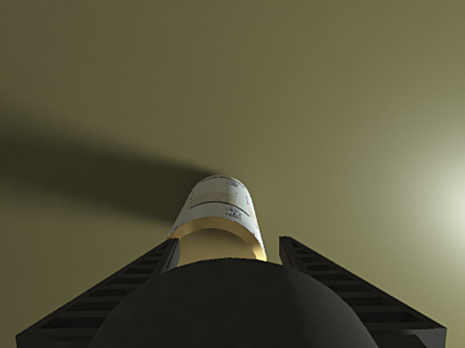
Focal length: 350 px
Prompt: Looking at the image, how far left or right of the fingertips is the point at (x=60, y=265)? Spell it out.
Response: Left by fifteen centimetres.

Prompt: Okay so which is closer to the fingers, the point at (x=237, y=90) or the can?
Response: The can.

Prompt: After a 7.8 centimetres push forward along its pointing axis, is the end effector still shy of the point at (x=60, y=265)? Yes or no?
Response: Yes.

Prompt: What 3D move, in the hand's own frame, puts the fingertips on the point at (x=173, y=8)? Spell it out.
Response: Left by four centimetres / up by fourteen centimetres / forward by fourteen centimetres.

